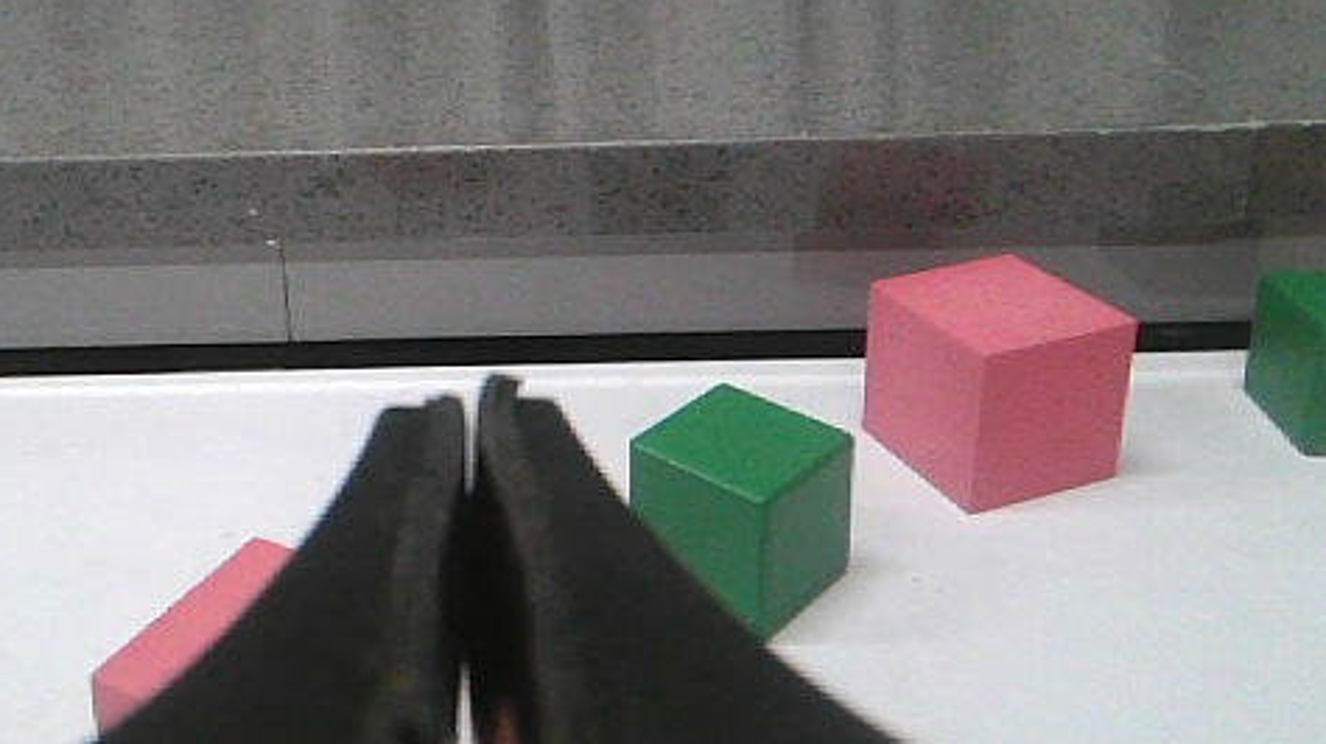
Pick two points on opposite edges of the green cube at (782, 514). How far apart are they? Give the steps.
True span ≈ 6.9 cm
Endpoints: (677, 409), (841, 574)
Span in the image = √((841 − 677)² + (574 − 409)²) = 233 px
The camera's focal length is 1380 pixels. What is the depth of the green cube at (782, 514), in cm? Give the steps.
Distance from the camera = focal length × true span / span in the image = 1380 × 6.9 / 233 = 40.9 cm
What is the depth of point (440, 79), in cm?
61.8
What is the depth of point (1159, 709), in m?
0.37
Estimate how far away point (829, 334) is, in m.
0.56
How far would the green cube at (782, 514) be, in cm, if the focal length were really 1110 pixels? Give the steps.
Distance from the camera = focal length × true span / span in the image = 1110 × 6.9 / 233 = 32.9 cm
